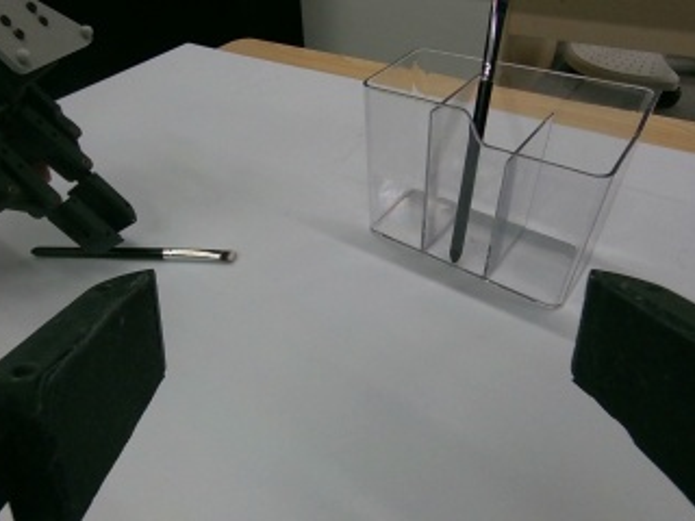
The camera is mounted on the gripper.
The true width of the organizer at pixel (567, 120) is 5.0 inches.
